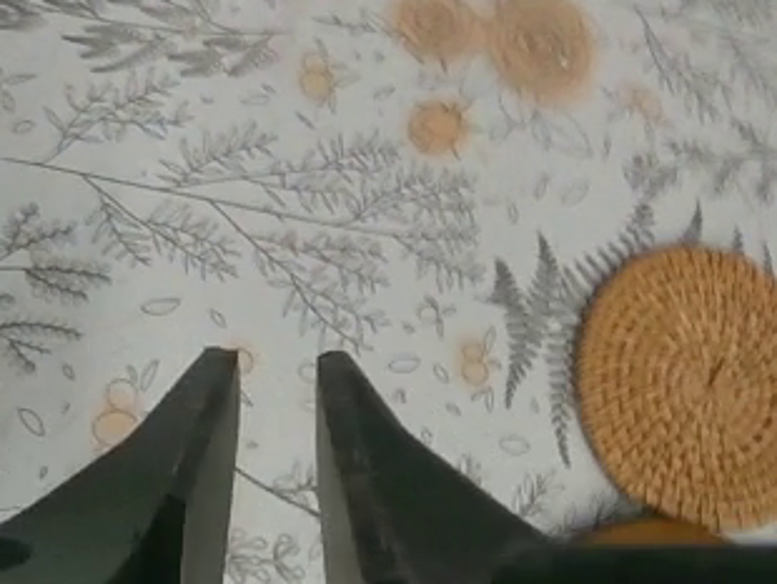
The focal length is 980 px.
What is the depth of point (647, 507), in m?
0.321
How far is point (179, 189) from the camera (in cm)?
30.7
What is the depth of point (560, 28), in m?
0.358
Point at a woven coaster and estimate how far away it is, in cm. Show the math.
Pixel: (705, 369)
Opposite edges: (705, 249), (705, 525)
Span in pixels = 525 − 249 = 276 px
Physical span ≈ 9.4 cm
Depth = focal length × physical span ÷ span in pixels = 980 × 9.4 ÷ 276 = 33.4 cm
